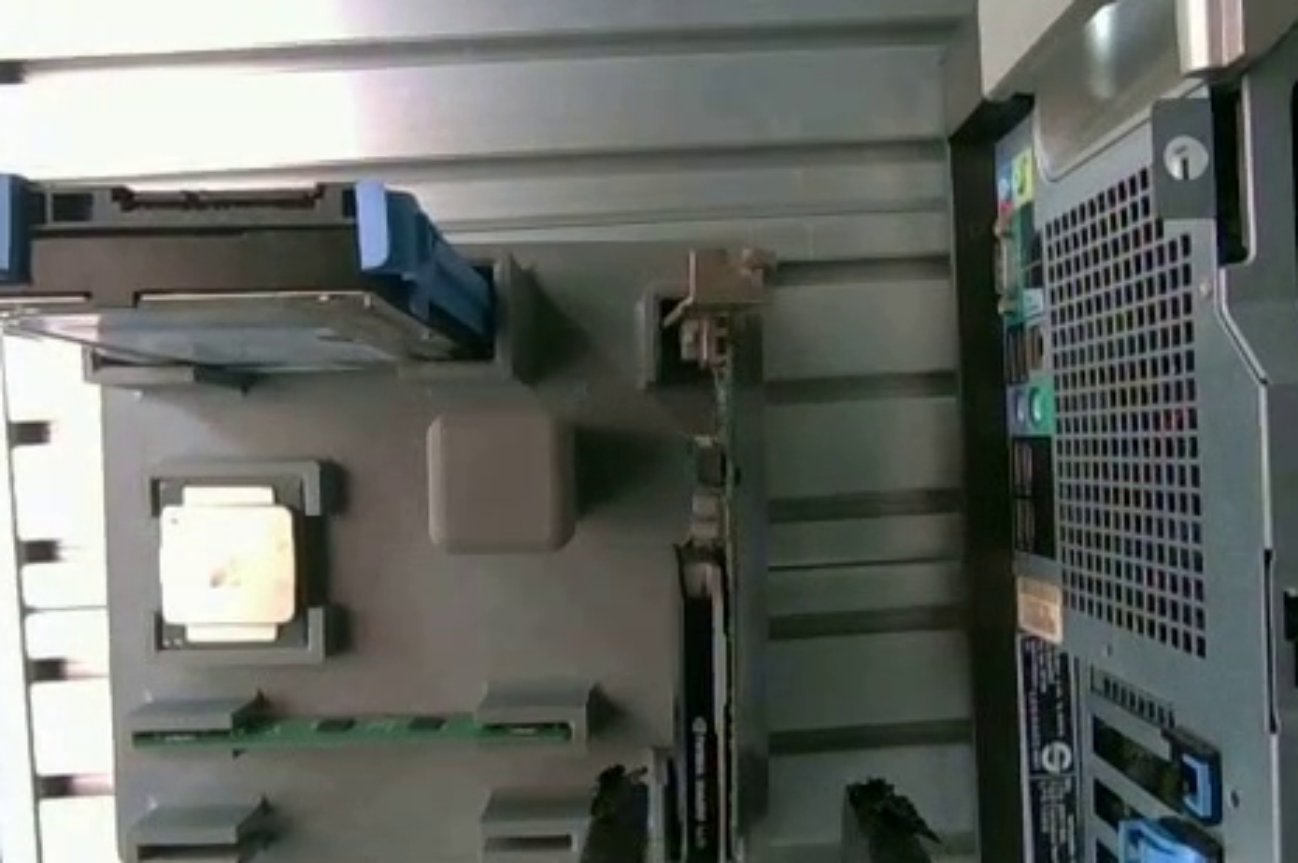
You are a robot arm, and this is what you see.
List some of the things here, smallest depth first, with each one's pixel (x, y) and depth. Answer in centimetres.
- CPU processor: [239, 547], 34.8 cm
- green RAM stick: [368, 729], 34.9 cm

